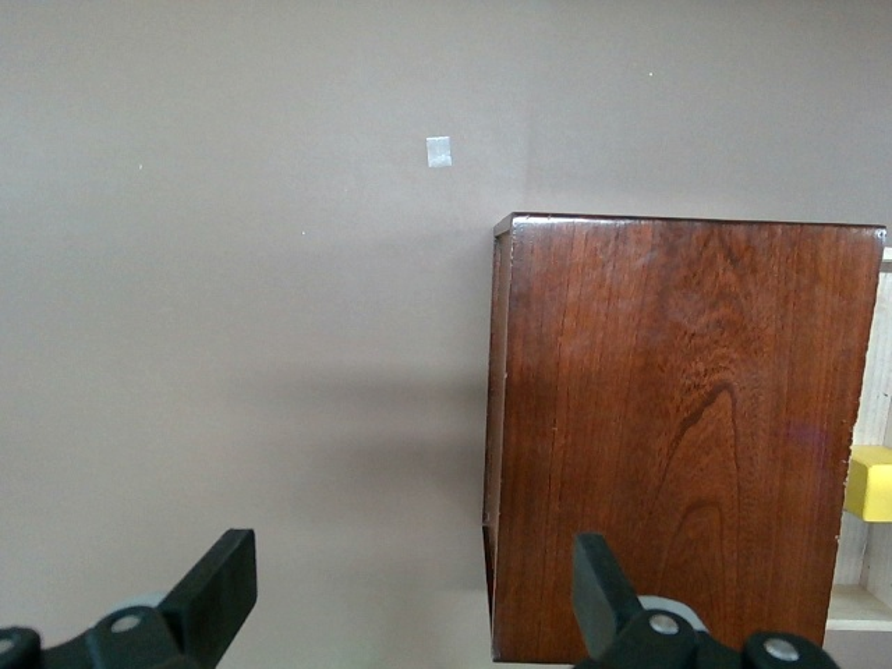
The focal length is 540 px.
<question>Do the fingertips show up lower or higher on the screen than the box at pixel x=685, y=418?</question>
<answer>lower</answer>
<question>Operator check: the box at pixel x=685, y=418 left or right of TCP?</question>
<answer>right</answer>
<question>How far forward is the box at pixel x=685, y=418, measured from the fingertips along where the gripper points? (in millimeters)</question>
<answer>~222 millimeters</answer>
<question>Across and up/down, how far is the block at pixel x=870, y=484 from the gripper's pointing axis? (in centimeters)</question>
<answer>right by 35.1 centimeters; down by 7.8 centimeters</answer>
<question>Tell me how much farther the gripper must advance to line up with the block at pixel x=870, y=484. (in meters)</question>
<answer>~0.266 meters</answer>
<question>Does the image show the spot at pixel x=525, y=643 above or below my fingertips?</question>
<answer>below</answer>
